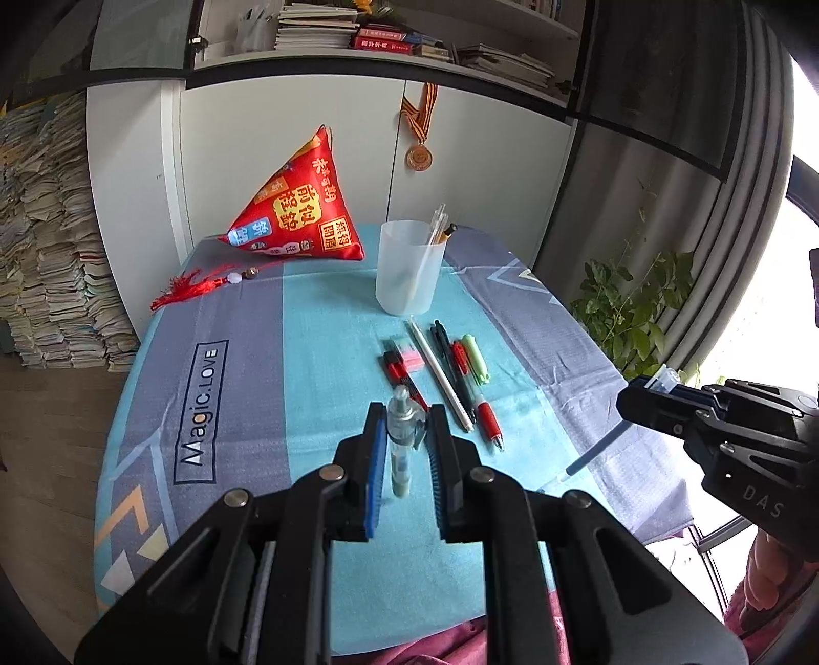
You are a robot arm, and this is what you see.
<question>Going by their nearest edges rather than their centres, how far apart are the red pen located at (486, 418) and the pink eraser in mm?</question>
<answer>Around 36 mm</answer>
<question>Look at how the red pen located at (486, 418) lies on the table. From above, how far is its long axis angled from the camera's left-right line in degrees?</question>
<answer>Around 78 deg</answer>
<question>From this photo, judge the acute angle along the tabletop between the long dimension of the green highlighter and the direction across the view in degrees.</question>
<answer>Around 80 deg</answer>
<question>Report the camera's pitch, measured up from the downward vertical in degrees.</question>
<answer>Around 50 deg</answer>
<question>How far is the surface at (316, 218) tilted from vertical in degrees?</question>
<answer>Around 15 deg</answer>
